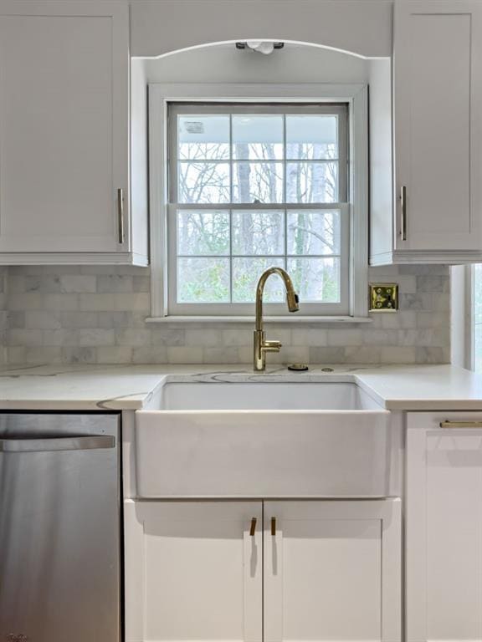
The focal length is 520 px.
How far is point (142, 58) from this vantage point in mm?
1939

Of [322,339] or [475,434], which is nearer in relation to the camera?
[475,434]

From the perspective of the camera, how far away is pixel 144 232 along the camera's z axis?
2.14 meters

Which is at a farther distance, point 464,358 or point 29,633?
point 464,358

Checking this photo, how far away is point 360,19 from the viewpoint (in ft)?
6.21

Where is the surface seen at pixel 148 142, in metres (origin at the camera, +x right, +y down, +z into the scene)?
(-0.40, -0.76, 2.23)

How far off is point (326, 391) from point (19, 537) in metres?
1.16

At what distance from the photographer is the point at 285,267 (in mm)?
2346

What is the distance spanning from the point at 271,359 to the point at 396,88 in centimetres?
116

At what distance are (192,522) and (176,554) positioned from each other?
0.11 metres

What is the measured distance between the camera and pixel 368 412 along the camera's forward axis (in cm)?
154

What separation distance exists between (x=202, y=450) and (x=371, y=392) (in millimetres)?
591

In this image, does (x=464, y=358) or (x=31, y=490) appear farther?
(x=464, y=358)

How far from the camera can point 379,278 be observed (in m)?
2.26

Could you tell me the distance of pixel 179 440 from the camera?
1.55 meters

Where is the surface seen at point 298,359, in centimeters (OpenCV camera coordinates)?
(25, 17, 227)

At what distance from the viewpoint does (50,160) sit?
187cm

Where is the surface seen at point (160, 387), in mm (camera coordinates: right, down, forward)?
(-291, 240, 1885)

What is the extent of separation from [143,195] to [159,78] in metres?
0.53

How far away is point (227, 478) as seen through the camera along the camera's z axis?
155cm

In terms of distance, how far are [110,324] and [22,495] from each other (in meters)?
0.90
